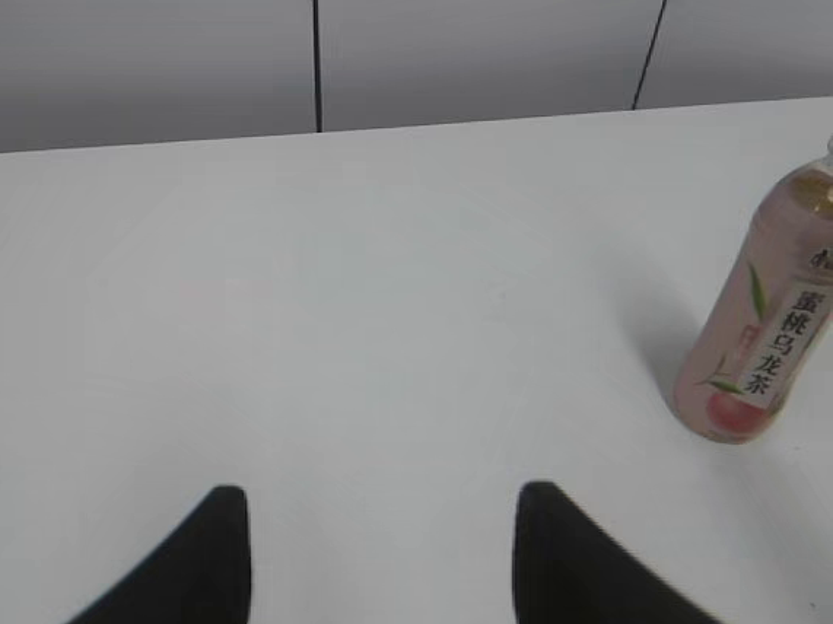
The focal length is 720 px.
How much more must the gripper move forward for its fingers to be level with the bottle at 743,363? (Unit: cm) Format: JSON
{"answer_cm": 29}
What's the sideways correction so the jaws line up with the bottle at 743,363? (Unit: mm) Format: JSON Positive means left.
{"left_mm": -214}
